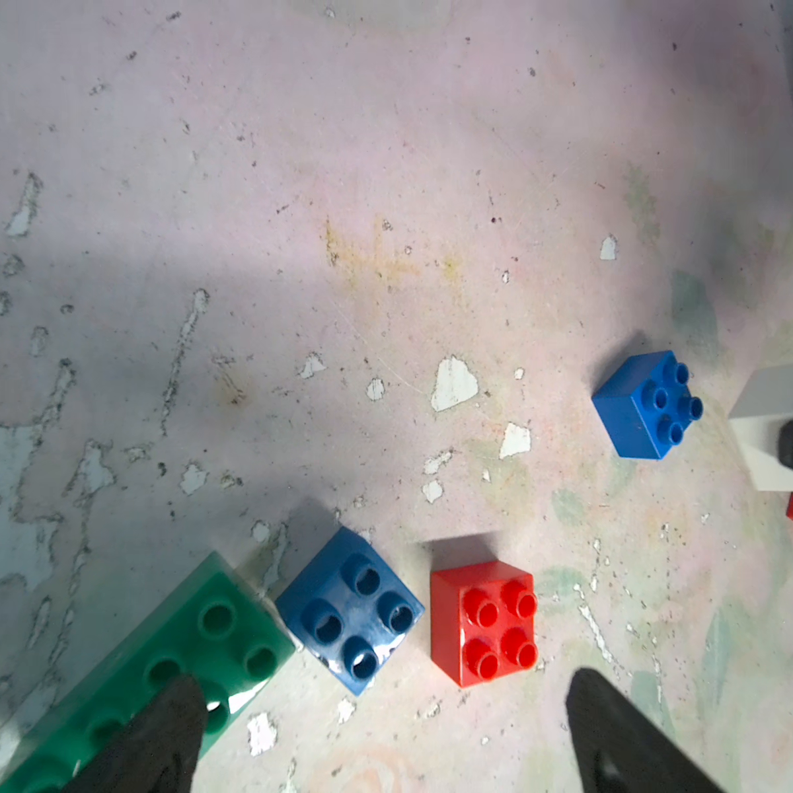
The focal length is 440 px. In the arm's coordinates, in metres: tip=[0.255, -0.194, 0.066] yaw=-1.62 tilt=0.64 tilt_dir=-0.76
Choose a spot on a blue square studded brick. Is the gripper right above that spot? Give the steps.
Blue square studded brick: at (347, 606)
Where the gripper would land: (336, 620)
Error right in the picture ≈ 0.004 m
Error up in the picture ≈ 0.002 m
Picture right, in the arm's axes = (cos(yaw), sin(yaw)) = (cos(-1.62), sin(-1.62)) = (-0.049, -0.999)
Picture up, in the arm's axes = (-sin(yaw), cos(yaw)) = (0.999, -0.049)
Move = error right · picture right + error up · picture up = 0.004 · (-0.049, -0.999) + 0.002 · (0.999, -0.049) = (0.002, -0.004) m
New position = tip + move = (0.255, -0.194) + (0.002, -0.004) = (0.257, -0.198) m
Distance to move = √(0.002² + (-0.004)²) = 0.004 m
Lined up (within 0.02 m)? 0.004 < 0.02, so yes
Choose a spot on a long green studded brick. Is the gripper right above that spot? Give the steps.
Long green studded brick: at (207, 634)
Where the gripper would land: (336, 620)
Error right in the picture ≈ -0.034 m
Error up in the picture ≈ 0.004 m
Picture right, in the arm's axes = (cos(yaw), sin(yaw)) = (cos(-1.62), sin(-1.62)) = (-0.049, -0.999)
Picture up, in the arm's axes = (-sin(yaw), cos(yaw)) = (0.999, -0.049)
Move = error right · picture right + error up · picture up = -0.034 · (-0.049, -0.999) + 0.004 · (0.999, -0.049) = (0.006, 0.034) m
New position = tip + move = (0.255, -0.194) + (0.006, 0.034) = (0.261, -0.160) m
Distance to move = √(0.006² + 0.034²) = 0.035 m
Lined up (within 0.02 m)? 0.035 ≥ 0.02, so no
